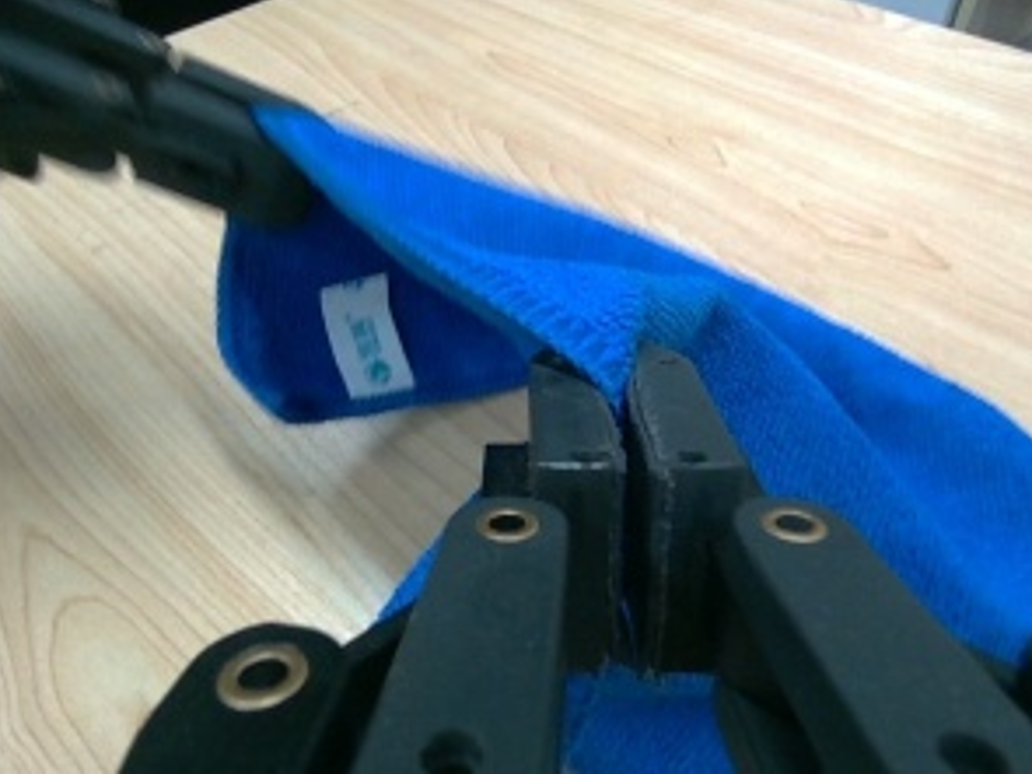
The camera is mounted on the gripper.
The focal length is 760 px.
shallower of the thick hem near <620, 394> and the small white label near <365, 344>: The thick hem.
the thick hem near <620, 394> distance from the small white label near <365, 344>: 12.8 centimetres.
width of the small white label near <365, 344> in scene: 2.0 centimetres.
